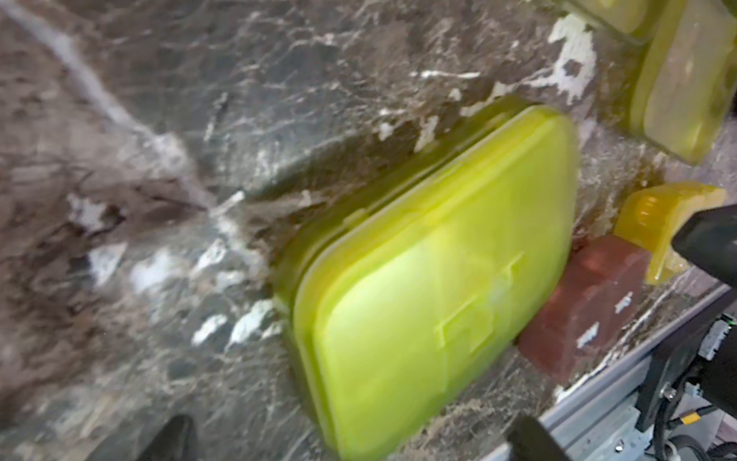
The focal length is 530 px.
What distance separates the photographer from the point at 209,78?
9.6cm

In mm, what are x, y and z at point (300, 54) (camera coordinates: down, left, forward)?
(-34, 14, 106)

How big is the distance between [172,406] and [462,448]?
6.13 inches

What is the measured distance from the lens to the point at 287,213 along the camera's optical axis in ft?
0.40

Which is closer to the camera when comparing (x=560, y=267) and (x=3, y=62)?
(x=3, y=62)

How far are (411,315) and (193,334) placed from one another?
0.05 m

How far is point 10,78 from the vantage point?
0.08 meters

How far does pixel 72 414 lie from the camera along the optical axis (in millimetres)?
110

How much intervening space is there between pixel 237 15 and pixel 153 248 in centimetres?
4.5

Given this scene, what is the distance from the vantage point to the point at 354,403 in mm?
131

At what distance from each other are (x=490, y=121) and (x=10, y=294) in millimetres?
117

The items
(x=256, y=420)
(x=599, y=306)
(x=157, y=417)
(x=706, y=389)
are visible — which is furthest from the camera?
(x=706, y=389)

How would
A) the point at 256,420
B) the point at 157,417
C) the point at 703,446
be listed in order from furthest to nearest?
the point at 703,446
the point at 256,420
the point at 157,417

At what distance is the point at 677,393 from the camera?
44.4cm

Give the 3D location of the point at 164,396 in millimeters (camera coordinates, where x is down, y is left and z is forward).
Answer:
(33, 46, 123)

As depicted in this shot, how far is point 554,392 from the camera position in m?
0.30

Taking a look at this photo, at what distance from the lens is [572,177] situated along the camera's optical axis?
16.3 centimetres

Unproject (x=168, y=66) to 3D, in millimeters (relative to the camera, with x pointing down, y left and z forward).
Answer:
(-27, 36, 90)

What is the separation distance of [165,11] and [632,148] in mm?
216

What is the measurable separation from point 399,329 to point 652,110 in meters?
0.17

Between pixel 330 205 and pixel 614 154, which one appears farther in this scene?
pixel 614 154

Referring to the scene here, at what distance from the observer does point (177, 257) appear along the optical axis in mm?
109
